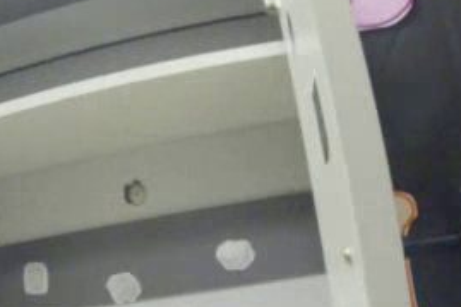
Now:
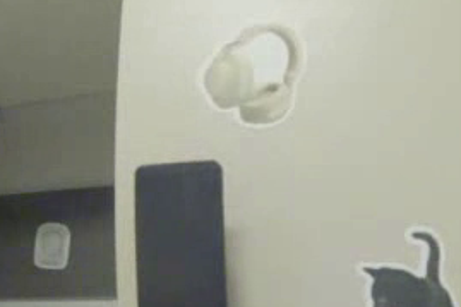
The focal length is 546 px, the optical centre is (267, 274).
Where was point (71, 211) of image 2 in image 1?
[45, 253]
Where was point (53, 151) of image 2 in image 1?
[26, 212]
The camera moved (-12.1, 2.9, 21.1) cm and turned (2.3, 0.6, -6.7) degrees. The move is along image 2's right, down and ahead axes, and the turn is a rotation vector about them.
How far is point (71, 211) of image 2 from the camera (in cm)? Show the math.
Match in image 1: (45, 253)
Lens distortion: too large to triangulate
Depth ≈ 50.3 cm
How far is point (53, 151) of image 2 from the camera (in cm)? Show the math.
Match in image 1: (26, 212)
Lens distortion: too large to triangulate
Depth ≈ 51.0 cm
